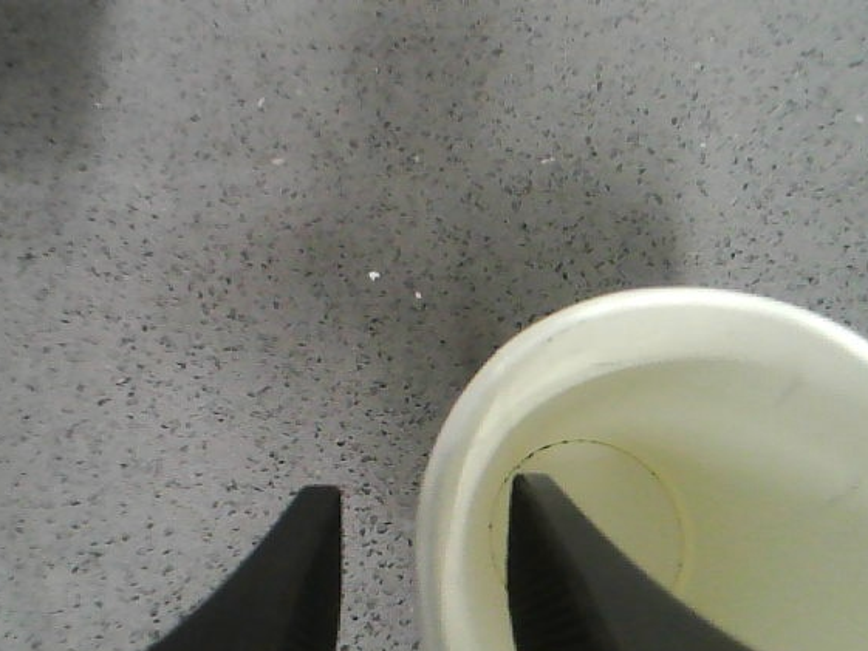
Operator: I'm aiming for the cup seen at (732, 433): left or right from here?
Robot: right
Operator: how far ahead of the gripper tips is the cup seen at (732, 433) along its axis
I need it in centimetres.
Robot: 3.9
